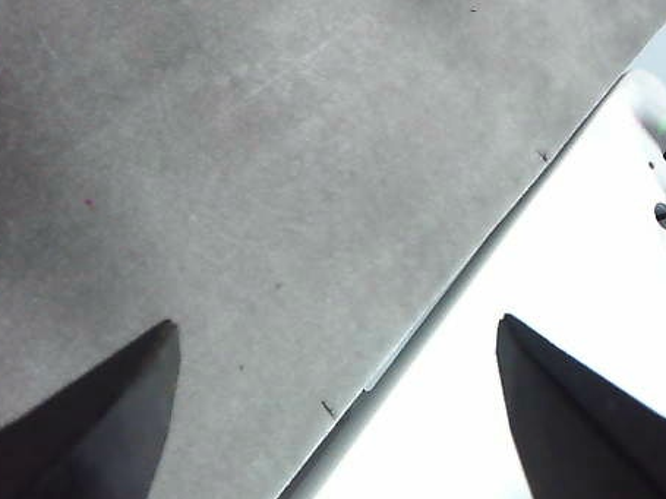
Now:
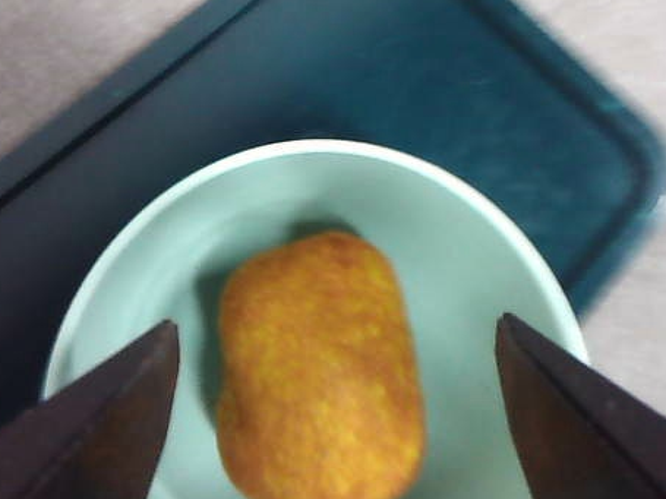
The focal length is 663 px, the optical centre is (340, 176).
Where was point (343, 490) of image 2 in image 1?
out of view
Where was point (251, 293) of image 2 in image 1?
out of view
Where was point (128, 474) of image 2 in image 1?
on the gripper
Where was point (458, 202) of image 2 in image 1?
out of view
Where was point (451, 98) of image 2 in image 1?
out of view
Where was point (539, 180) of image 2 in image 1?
out of view
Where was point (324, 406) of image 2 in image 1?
out of view
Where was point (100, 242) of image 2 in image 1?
out of view
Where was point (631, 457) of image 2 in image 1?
on the gripper
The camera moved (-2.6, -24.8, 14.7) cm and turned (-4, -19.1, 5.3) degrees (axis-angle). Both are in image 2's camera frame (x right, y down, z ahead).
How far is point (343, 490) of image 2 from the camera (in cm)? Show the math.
In image 1: out of view, so can't triangulate
Depth ≈ 15.6 cm
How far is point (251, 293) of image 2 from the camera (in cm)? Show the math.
In image 1: out of view, so can't triangulate
Depth ≈ 17.6 cm
